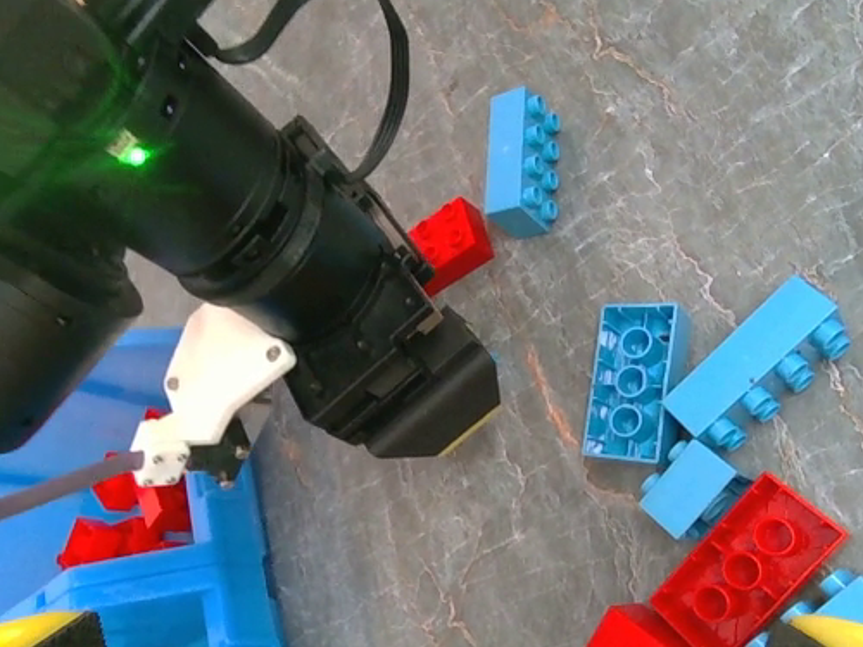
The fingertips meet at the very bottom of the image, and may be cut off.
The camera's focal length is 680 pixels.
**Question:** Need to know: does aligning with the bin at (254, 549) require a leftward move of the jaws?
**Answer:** Yes.

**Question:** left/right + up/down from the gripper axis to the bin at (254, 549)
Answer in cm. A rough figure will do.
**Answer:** 10 cm to the left, 17 cm down.

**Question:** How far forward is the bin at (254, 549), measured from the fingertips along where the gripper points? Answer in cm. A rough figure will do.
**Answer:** 23 cm.

